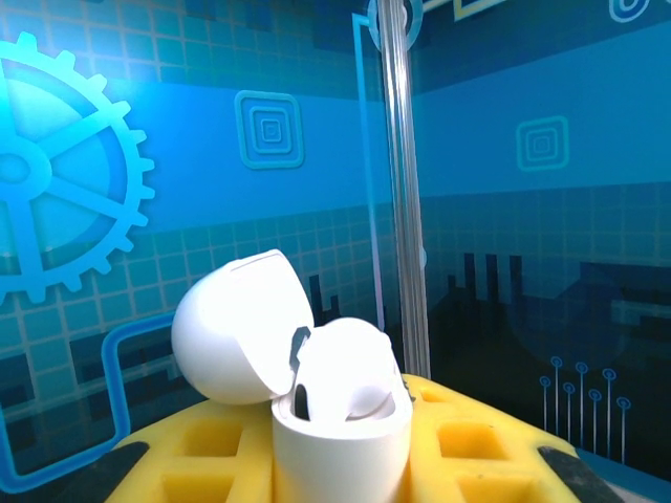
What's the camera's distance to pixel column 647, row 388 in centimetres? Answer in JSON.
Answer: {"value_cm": 55.9}
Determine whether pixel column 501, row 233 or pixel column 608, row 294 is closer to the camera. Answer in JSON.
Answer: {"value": "pixel column 608, row 294"}
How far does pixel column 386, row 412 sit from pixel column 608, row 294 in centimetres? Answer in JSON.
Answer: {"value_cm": 64.2}
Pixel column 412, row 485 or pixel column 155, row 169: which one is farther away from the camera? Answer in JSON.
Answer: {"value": "pixel column 155, row 169"}
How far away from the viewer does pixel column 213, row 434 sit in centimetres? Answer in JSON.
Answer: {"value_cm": 6.8}
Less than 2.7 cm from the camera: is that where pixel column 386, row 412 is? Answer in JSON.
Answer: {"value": false}
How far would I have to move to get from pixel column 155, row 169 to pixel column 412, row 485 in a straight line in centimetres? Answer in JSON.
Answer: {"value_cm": 54.5}
